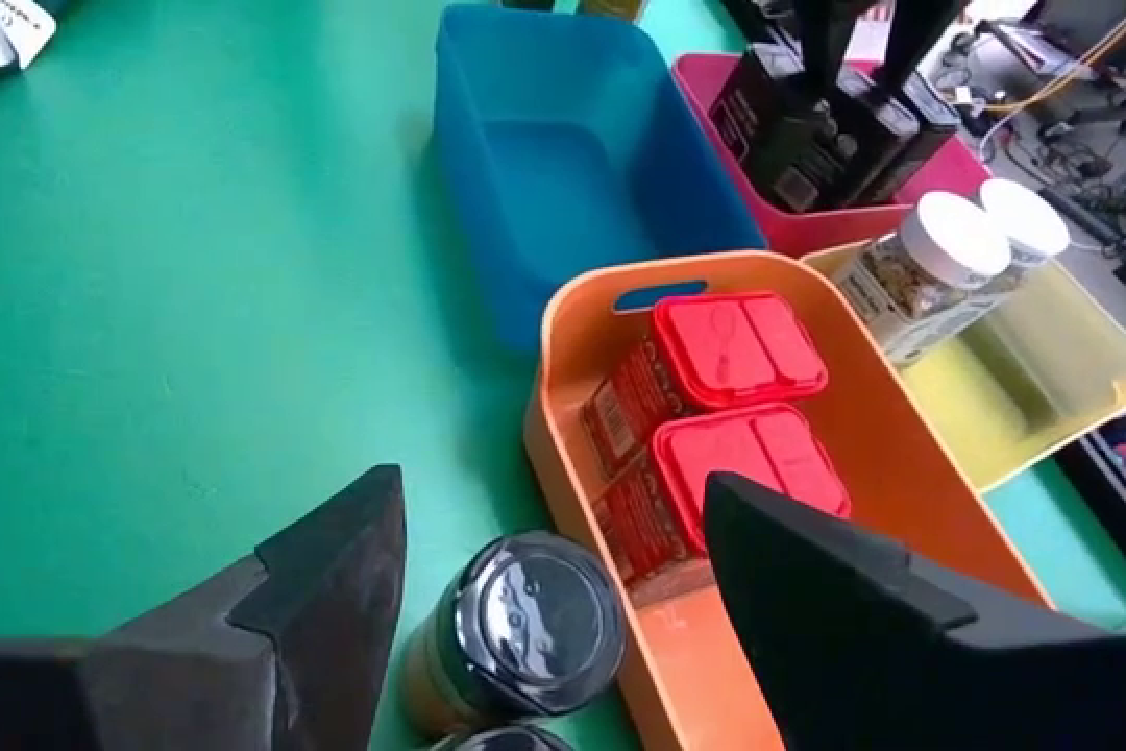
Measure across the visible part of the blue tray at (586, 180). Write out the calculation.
Real size ≈ 14.0 cm
Opposite edges: (453, 196), (681, 94)
Size in pixels = √((681 − 453)² + (196 − 94)²) = 250 px
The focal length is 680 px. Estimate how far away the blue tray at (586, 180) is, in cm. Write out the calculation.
Distance from the camera = focal length × real size ÷ size in pixels = 680 × 14.0 ÷ 250 = 38.1 cm
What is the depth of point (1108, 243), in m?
2.309
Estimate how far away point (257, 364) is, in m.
0.297
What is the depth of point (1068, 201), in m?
2.397
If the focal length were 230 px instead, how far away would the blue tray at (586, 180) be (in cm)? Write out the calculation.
Distance from the camera = focal length × real size ÷ size in pixels = 230 × 14.0 ÷ 250 = 12.9 cm
